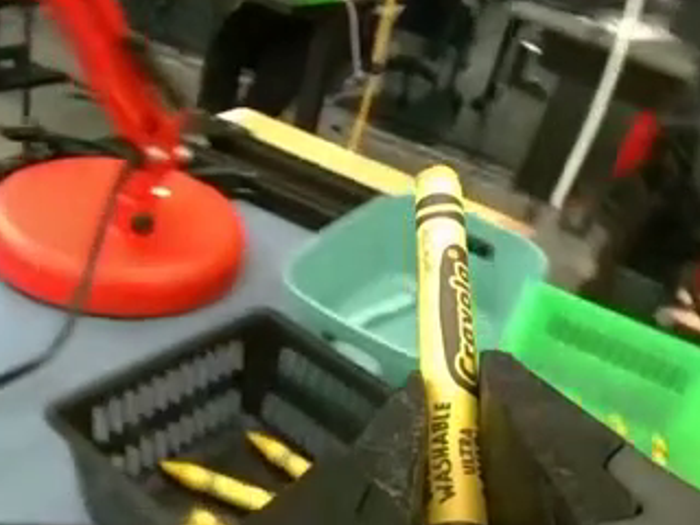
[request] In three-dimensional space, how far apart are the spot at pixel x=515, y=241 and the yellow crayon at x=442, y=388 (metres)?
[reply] Somewhere around 0.342 m.
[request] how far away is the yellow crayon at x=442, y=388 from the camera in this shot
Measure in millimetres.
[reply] The camera is 94 mm from the yellow crayon at x=442, y=388.
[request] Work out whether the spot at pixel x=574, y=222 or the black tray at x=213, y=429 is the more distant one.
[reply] The spot at pixel x=574, y=222 is further.
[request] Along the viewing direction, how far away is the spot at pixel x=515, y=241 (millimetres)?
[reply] The depth is 423 mm.
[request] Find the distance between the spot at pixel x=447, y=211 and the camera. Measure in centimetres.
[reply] 11.6 cm from the camera.
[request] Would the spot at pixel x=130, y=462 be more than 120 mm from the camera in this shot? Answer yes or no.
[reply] yes
